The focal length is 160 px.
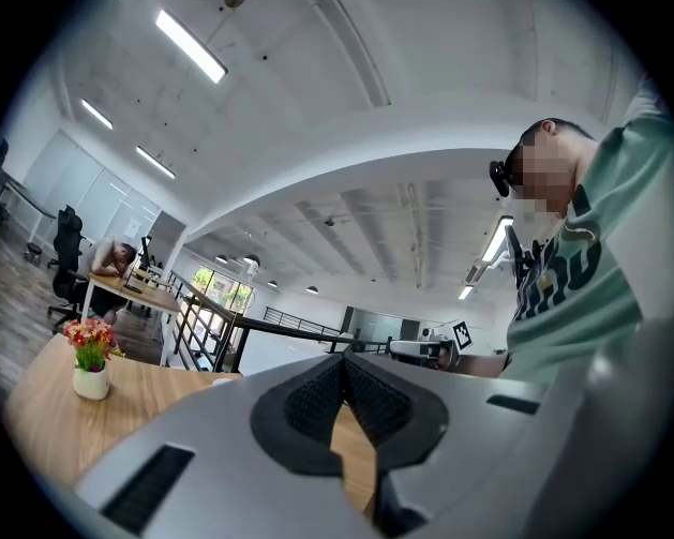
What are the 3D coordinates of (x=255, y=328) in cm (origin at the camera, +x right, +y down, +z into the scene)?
(-63.4, 45.8, 114.4)

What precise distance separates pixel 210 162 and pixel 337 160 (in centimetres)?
395.3

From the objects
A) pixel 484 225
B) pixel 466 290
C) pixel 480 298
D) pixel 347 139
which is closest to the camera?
pixel 347 139

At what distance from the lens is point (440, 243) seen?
3.27 metres

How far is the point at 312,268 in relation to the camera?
771.0 cm

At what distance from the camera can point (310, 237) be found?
17.722 feet

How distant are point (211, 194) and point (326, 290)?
6.07 metres

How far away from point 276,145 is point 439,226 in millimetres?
3398

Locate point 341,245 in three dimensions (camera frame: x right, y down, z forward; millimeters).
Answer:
(146, -804, 5465)

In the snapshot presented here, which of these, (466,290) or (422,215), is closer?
(422,215)

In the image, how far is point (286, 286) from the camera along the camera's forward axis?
8.71 m

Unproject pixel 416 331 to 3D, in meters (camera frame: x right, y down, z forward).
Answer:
(3.236, 2.542, 5.977)

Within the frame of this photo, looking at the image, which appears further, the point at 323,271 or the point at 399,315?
the point at 323,271

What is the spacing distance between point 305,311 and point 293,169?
7229 mm

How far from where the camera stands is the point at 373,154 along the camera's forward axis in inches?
36.62

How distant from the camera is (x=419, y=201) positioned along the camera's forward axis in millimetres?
2390

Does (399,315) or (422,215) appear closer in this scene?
(422,215)

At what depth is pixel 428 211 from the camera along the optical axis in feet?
8.64

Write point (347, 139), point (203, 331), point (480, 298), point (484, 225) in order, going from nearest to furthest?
1. point (347, 139)
2. point (484, 225)
3. point (480, 298)
4. point (203, 331)

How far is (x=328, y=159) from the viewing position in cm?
121.0

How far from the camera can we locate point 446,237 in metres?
3.02

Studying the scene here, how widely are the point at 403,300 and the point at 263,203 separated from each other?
6.01 metres

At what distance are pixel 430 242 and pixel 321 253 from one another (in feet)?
13.10
